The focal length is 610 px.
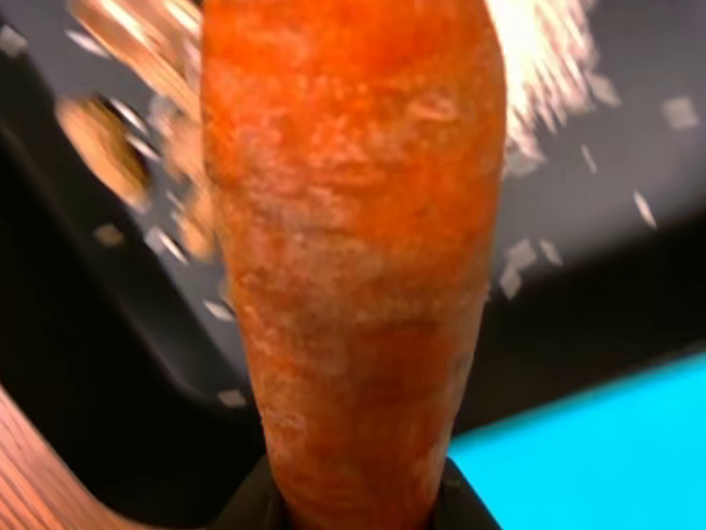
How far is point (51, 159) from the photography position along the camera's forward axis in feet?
0.49

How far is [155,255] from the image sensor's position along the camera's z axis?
16.0cm

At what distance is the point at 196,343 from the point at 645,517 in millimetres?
148

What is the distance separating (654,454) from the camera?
0.18 metres

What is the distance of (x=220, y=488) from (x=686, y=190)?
0.450ft

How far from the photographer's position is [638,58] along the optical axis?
0.445ft

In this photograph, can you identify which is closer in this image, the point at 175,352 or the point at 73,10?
the point at 73,10

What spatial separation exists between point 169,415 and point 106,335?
0.03 m

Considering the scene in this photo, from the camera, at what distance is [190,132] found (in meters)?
0.14

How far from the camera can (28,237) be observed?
14.9 centimetres

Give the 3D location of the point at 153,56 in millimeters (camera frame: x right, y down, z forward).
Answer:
(-45, -46, 135)

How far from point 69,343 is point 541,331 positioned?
0.384 feet

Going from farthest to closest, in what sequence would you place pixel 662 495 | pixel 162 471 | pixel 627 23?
pixel 662 495 → pixel 162 471 → pixel 627 23

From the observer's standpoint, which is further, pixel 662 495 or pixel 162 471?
pixel 662 495

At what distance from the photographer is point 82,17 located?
138 mm

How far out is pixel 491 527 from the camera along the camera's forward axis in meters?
0.07

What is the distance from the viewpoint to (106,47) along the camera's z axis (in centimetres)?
13.8

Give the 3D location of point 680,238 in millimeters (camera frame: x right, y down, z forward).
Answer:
(81, -6, 149)

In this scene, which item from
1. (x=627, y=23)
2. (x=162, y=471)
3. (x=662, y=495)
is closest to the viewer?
(x=627, y=23)

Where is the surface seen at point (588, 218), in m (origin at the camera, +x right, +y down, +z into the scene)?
(0.059, -0.012, 0.150)

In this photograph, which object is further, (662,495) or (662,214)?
(662,495)

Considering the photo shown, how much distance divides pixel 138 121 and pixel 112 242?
0.110 ft

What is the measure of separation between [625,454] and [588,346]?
2.41 inches
